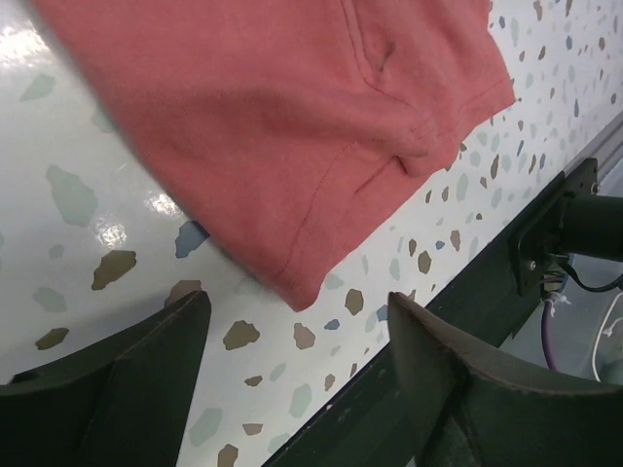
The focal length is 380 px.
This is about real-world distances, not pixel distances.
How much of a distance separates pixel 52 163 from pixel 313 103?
10.4 cm

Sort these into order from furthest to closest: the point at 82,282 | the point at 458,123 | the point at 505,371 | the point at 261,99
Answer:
the point at 458,123, the point at 261,99, the point at 82,282, the point at 505,371

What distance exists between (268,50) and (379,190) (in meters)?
0.097

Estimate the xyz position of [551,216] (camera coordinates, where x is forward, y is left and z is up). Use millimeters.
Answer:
(376, -233, 20)

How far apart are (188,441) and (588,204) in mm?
400

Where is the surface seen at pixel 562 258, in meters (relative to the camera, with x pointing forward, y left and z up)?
(0.392, -0.255, -0.023)

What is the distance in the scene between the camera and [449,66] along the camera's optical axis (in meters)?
0.241

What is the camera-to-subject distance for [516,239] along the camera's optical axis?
346 millimetres

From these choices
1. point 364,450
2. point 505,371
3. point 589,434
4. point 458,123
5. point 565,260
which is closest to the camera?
point 589,434

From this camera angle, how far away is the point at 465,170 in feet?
0.941

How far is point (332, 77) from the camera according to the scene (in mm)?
188

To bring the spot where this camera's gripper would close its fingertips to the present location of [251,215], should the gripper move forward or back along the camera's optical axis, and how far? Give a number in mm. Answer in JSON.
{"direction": "forward", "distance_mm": 22}

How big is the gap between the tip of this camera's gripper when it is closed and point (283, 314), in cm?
5.6

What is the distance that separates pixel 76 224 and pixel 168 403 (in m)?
0.073

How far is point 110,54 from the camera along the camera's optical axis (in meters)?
0.127

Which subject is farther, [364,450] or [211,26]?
[364,450]

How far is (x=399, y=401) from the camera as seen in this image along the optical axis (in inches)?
10.94

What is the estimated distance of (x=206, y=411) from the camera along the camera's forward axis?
18.2 centimetres

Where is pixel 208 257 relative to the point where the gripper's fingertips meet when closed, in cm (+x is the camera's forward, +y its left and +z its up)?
(2.0, 4.0, 1.5)

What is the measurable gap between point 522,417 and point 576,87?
0.457m

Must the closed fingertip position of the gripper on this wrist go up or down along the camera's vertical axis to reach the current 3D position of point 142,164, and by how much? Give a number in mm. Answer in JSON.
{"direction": "up", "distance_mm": 52}

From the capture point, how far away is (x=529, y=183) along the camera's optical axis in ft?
1.186

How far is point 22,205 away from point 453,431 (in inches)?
5.59

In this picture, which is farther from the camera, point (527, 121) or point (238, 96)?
point (527, 121)

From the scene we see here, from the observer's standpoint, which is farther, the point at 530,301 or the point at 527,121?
the point at 530,301

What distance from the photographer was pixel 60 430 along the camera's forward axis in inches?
2.38

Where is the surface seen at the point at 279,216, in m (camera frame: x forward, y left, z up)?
(0.180, 0.018, 0.010)
